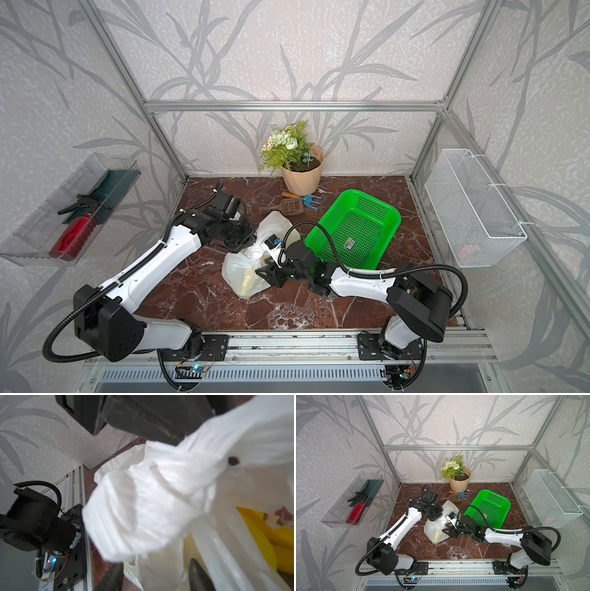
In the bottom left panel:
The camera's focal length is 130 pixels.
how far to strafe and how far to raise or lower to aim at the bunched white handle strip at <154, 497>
Go 0.1 centimeters left and 6.5 centimeters up.
